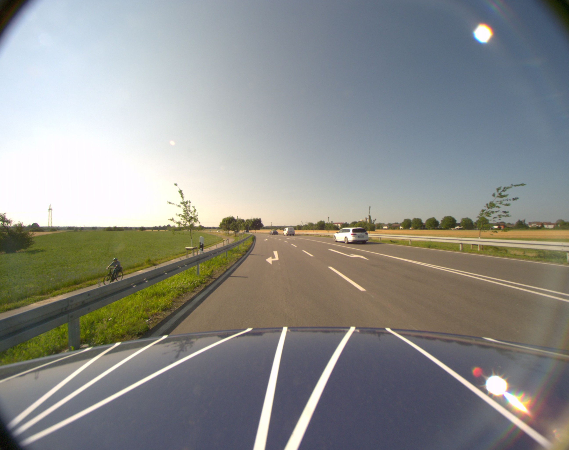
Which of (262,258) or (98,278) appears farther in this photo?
(98,278)

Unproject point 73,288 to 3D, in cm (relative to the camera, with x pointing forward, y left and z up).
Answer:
(1261, 1336, -388)

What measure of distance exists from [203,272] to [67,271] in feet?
58.5

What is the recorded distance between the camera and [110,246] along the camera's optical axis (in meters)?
41.2

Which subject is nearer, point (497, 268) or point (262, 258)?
point (497, 268)

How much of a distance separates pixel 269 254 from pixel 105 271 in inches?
566

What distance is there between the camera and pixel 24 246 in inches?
1326

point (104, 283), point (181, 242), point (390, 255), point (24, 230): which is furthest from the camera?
point (181, 242)

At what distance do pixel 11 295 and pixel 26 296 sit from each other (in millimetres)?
576

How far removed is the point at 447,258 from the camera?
9429mm

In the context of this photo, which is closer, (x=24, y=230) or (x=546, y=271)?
(x=546, y=271)

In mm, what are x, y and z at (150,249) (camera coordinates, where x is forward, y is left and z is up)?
(36065, 24335, -4001)

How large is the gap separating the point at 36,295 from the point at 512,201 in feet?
97.1

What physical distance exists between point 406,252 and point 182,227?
47.7 ft

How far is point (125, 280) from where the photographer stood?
48.6ft

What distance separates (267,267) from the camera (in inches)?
336

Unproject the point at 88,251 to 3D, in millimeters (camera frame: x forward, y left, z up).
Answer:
(32350, 31904, -3939)

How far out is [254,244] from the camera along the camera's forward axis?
21848 mm

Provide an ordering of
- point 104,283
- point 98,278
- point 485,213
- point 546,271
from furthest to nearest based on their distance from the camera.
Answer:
point 98,278 → point 485,213 → point 104,283 → point 546,271

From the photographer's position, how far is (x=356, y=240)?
52.7ft

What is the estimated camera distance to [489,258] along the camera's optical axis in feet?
30.6

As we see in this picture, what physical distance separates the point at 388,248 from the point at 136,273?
20694mm

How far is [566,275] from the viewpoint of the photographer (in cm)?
606
